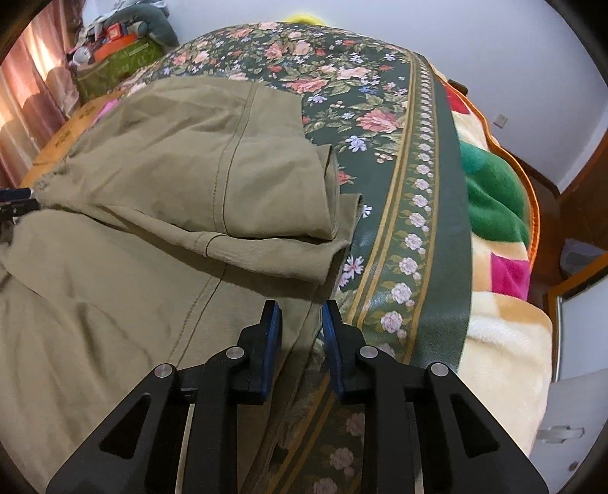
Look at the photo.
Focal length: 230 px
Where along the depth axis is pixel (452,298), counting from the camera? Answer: Depth: 0.100 m.
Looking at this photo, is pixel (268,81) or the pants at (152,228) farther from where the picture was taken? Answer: Farther: pixel (268,81)
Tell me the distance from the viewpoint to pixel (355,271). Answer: About 0.126 m from the camera.
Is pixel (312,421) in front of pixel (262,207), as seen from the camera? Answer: Yep.
